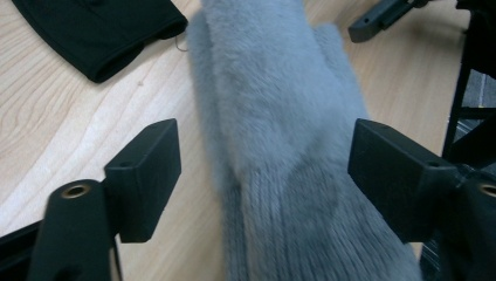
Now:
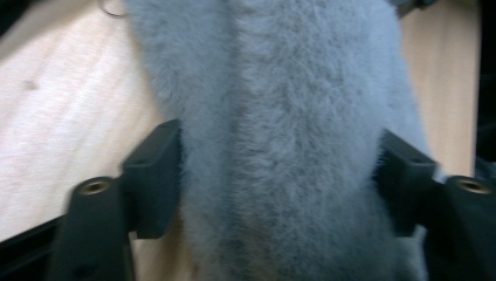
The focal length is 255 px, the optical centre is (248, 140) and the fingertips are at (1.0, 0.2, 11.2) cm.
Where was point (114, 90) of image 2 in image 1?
[178, 88]
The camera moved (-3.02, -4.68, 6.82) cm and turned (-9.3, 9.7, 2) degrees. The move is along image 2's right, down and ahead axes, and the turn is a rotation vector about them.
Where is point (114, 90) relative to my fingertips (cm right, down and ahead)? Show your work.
Same point in image 1: (178, 88)
Lens distortion: small
Without the rotation = (178, 88) rotated by (9.3, -9.7, -2) degrees = (121, 41)
Shift in y = 41 - 90 = -49 px
Pixels from centre = 41 - 140 = -99 px
Depth = (focal length × move down - pixels from centre × move ahead) / shift = (255 × (-4.68) - (-99) × 6.82) / (-49) = (-1193.4 - (-675.18)) / (-49) = -518.22 / (-49) = 10.6 cm
Right of the camera = (x - centre x) × depth / focal length = (114 - 248) × 10.6 / 255 = -5.6 cm
Down from the camera = (y - centre y) × depth / focal length = (90 - 140) × 10.6 / 255 = -2.1 cm
From the fingertips = (right, down, depth) - fingertips = (-5.6, -2.1, 10.6) - (1.0, 0.2, 11.2) = (-6.6, -2.3, -0.6) cm
If I closed now, would that point be between the fingertips? no
